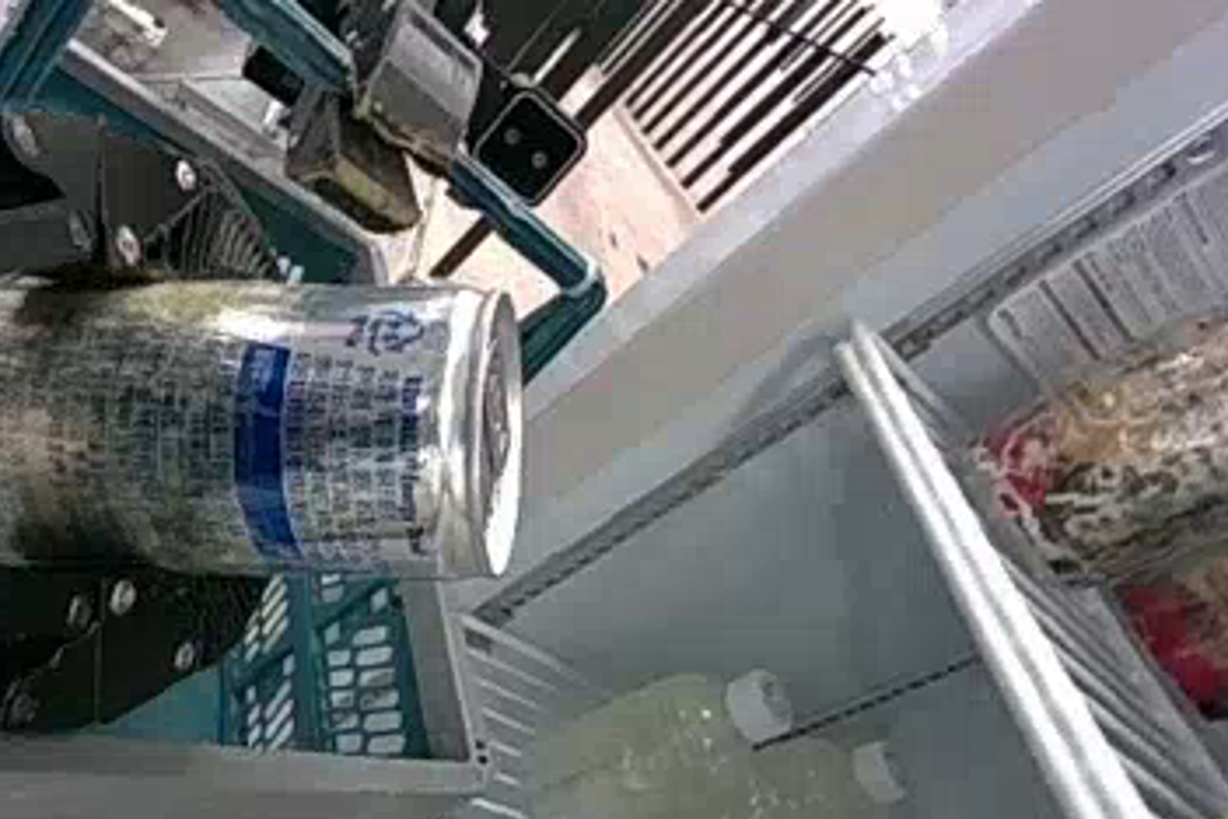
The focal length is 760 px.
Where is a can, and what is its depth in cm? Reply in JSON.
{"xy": [197, 428], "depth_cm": 12.0}
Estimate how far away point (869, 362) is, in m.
0.294
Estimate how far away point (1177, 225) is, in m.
0.300
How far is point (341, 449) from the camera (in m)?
0.118
